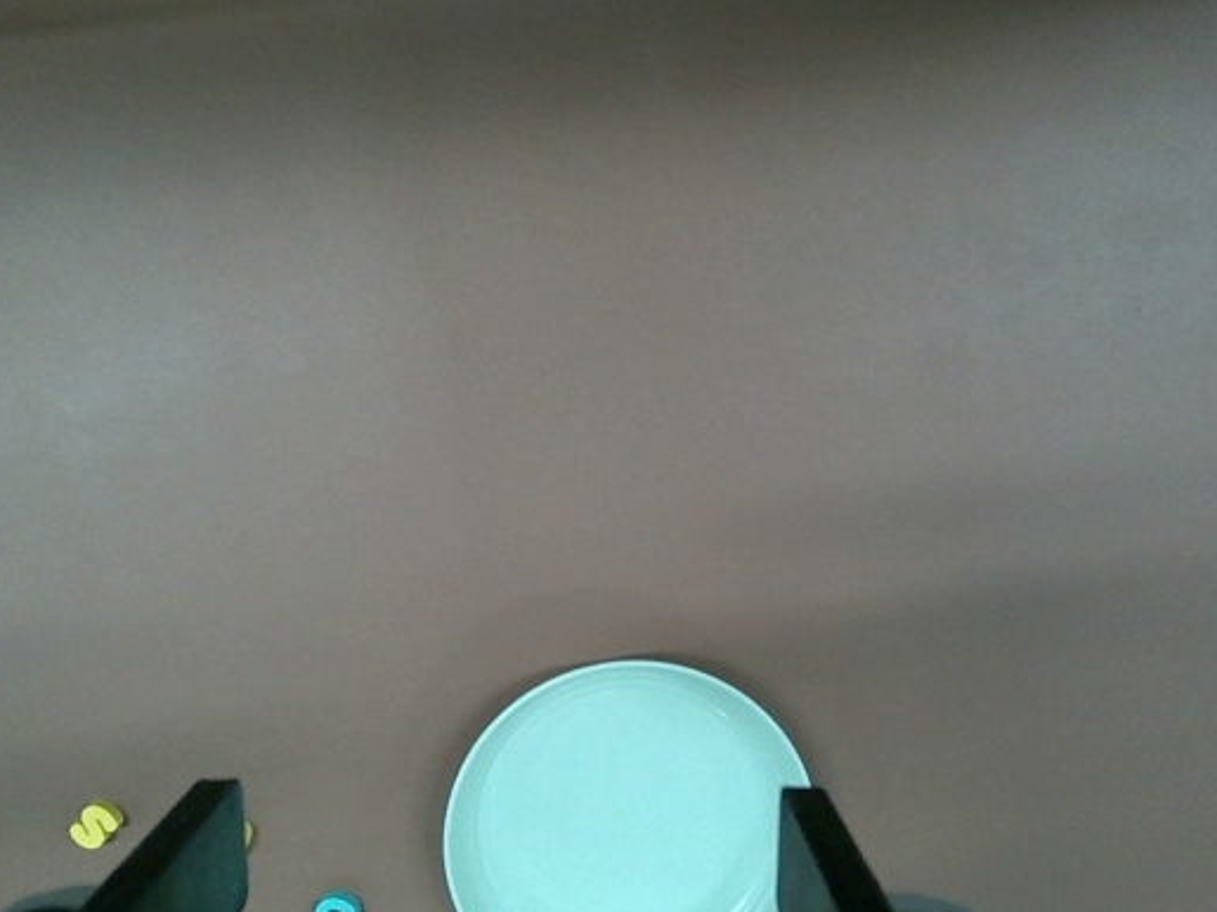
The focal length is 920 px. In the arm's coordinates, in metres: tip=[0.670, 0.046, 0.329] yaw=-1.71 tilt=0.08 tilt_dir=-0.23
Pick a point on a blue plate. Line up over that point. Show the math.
Blue plate: pixel (613, 806)
Where the gripper would land: (550, 561)
Offset right in the image ≈ 0.032 m
Offset up in the image ≈ -0.136 m
Image right, in the arm's axes = (cos(yaw), sin(yaw)) = (cos(-1.71), sin(-1.71)) = (-0.139, -0.990)
Image up, in the arm's axes = (-sin(yaw), cos(yaw)) = (0.990, -0.139)
Move = offset right × image right + offset up × image up = 0.032 × (-0.139, -0.990) + (-0.136) × (0.990, -0.139) = (-0.139, -0.013) m
New position = tip + move = (0.670, 0.046) + (-0.139, -0.013) = (0.531, 0.033) m
Length of the move = √((-0.139)² + (-0.013)²) = 0.140 m
Lined up before the move (within 0.02 m)? 0.140 ≥ 0.02, so no
